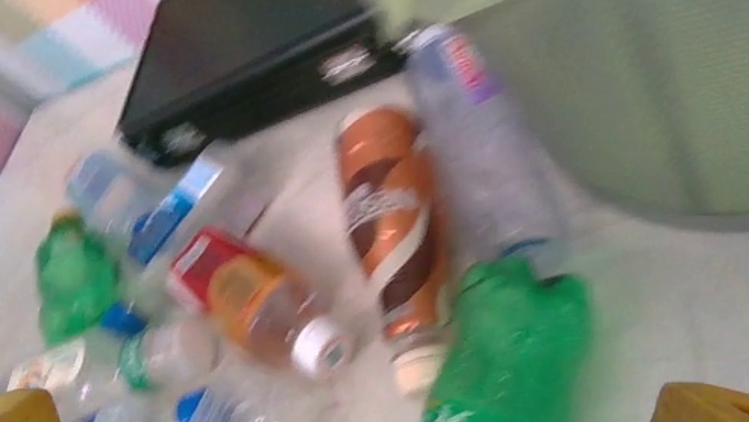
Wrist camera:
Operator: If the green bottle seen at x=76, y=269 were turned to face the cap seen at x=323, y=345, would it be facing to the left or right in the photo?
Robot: right
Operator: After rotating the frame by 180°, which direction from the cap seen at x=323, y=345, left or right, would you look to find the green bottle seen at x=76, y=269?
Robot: right
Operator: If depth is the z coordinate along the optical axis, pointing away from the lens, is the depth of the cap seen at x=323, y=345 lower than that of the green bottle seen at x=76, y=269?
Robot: yes
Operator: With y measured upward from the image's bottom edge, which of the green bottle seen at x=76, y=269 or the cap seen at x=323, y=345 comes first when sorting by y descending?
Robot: the green bottle
